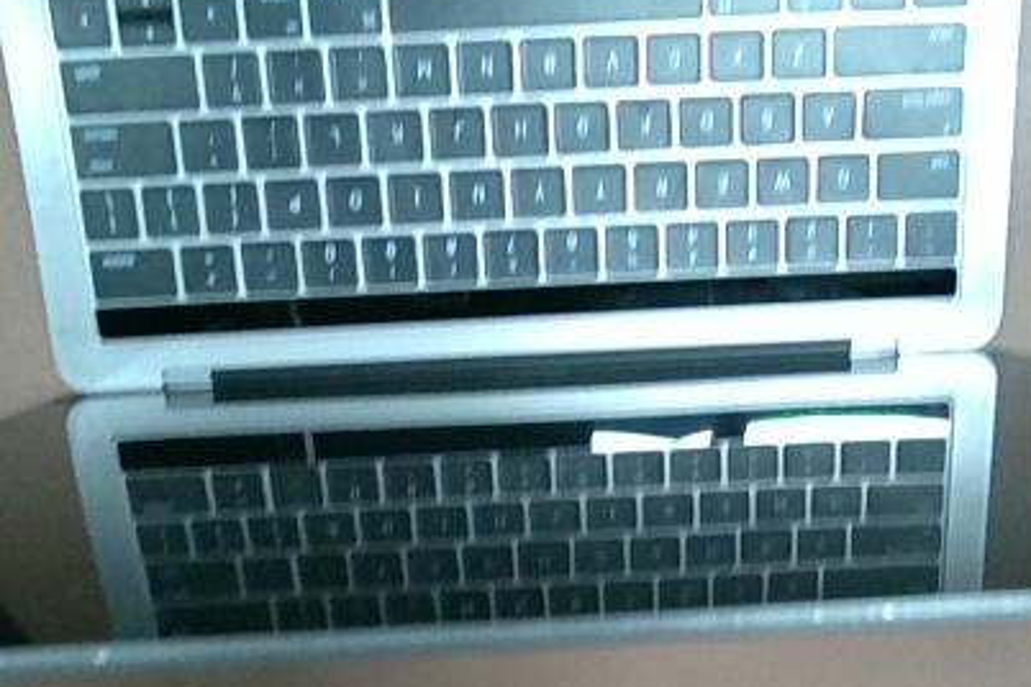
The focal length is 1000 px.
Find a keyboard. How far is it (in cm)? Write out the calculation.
Pixel: (296, 142)
Opposite edges: (73, 158), (962, 126)
Span in pixels = √((962 − 73)² + (158 − 126)²) = 890 px
Physical span ≈ 27.2 cm
Distance = focal length × physical span / span in pixels = 1000 × 27.2 / 890 = 30.6 cm
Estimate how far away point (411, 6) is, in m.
0.291
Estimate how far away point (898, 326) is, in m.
0.318
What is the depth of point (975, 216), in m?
0.310
